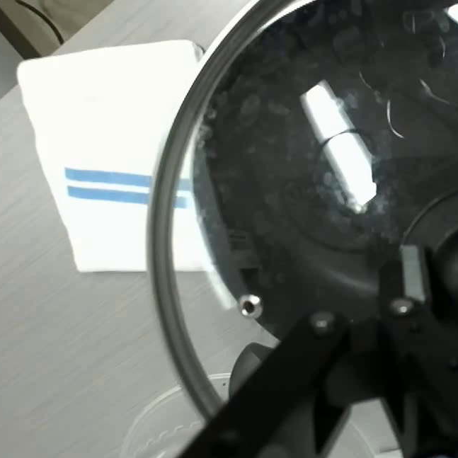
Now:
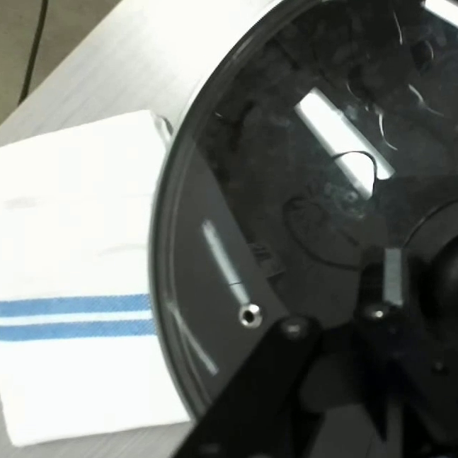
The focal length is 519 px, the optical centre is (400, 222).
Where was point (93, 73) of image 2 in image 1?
[149, 3]
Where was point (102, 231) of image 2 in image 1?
[150, 128]
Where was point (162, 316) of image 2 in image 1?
[200, 201]
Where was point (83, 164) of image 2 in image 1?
[138, 75]
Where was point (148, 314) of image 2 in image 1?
[180, 193]
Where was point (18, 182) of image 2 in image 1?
[88, 82]
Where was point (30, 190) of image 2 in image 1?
[98, 89]
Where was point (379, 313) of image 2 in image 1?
on the gripper
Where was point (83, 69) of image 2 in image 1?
out of view
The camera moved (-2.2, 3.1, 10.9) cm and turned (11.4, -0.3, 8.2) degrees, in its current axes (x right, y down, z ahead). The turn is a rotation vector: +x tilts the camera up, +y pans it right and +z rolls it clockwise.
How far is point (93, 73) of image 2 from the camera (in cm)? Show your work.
Same point in image 1: (149, 3)
Lens distortion: small
With the camera's turn undone = (149, 3) rotated by (-11.4, 0.3, -8.2) degrees = (146, 151)
Parallax in y = 151 − 73 = 78 px
Pixels from centre = 151 − 222 = -71 px
Depth = (focal length × move down − pixels from centre × move ahead) ÷ parallax = (519 × 3.1 − (-71) × 10.9) ÷ 78 = (1608.9 − (-773.9)) ÷ 78 = 2382.8 ÷ 78 = 30.5 cm
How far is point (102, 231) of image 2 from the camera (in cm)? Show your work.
Same point in image 1: (150, 128)
Lens distortion: small
With the camera's turn undone = (150, 128) rotated by (-11.4, 0.3, -8.2) degrees = (152, 268)
Parallax in x = 152 − 102 = 50 px
Pixels from centre = 152 − 400 = -248 px
Depth = (focal length × move right − pixels from centre × move ahead) ÷ parallax = (519 × (-2.2) − (-248) × 10.9) ÷ 50 = (-1141.8 − (-2703.2)) ÷ 50 = 1561.4 ÷ 50 = 31.2 cm
